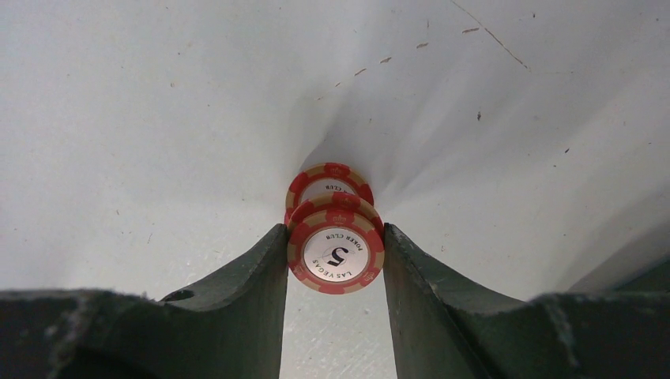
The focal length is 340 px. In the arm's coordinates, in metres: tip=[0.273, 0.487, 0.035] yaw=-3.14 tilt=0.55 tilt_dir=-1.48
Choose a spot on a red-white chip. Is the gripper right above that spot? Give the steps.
Red-white chip: at (336, 245)
Going straight down, the gripper lands at: (336, 229)
Offset right in the picture ~ 0.001 m
Offset up in the picture ~ 0.003 m
Picture right, in the arm's axes = (cos(yaw), sin(yaw)) = (cos(-3.14), sin(-3.14)) = (-1.000, -0.002)
Picture up, in the arm's axes = (-sin(yaw), cos(yaw)) = (0.002, -1.000)
Move = offset right * picture right + offset up * picture up = 0.001 * (-1.000, -0.002) + 0.003 * (0.002, -1.000) = (-0.001, -0.003) m
Goal = tip + move = (0.273, 0.487) + (-0.001, -0.003) = (0.272, 0.484) m
Distance to move = sqrt((-0.001)**2 + (-0.003)**2) = 0.003 m
Lined up (within 0.02 m)? 0.003 < 0.02, so yes
